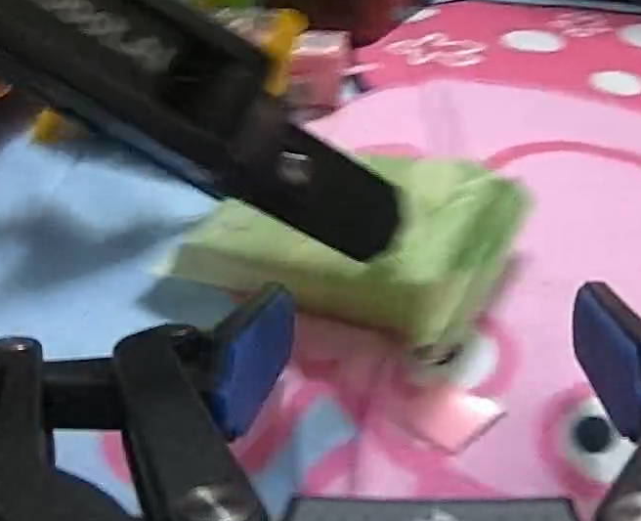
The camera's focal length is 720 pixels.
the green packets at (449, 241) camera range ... 17 centimetres
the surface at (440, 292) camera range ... 16 centimetres
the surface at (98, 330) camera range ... 19 centimetres
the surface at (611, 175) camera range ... 23 centimetres
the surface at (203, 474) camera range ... 7 centimetres
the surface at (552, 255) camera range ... 20 centimetres
